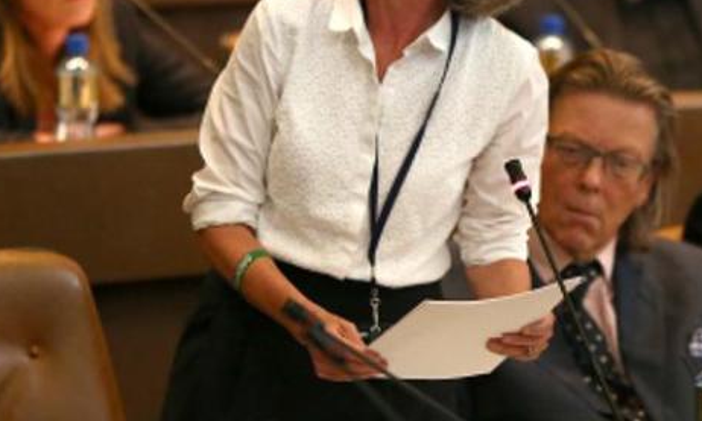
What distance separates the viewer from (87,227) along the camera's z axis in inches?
339

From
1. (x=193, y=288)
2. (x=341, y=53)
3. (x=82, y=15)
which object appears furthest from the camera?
(x=82, y=15)

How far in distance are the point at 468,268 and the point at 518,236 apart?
8 cm

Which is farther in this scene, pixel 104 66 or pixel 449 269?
pixel 104 66

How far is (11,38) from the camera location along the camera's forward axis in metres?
10.4

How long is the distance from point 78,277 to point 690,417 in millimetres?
1176

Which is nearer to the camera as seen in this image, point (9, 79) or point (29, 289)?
point (29, 289)

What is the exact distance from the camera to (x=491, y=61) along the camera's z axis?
6813 millimetres

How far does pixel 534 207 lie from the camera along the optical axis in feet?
23.5

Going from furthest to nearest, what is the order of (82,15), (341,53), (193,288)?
(82,15)
(193,288)
(341,53)

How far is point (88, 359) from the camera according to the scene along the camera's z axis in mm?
6804

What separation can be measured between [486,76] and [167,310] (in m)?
2.13

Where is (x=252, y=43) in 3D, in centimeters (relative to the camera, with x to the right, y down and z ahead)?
(-12, -21, 672)

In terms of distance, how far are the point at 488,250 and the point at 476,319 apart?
28.1 inches

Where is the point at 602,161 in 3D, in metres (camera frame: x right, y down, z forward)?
(0.36, -0.07, 7.62)

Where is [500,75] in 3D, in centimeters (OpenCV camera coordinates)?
(19, -17, 680)

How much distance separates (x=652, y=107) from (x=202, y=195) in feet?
4.03

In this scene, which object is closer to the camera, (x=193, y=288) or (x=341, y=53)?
(x=341, y=53)

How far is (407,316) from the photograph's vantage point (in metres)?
5.91

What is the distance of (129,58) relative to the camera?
11.0m

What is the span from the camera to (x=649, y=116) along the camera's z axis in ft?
25.4

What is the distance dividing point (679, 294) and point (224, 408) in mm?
1138

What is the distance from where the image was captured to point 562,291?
605 centimetres
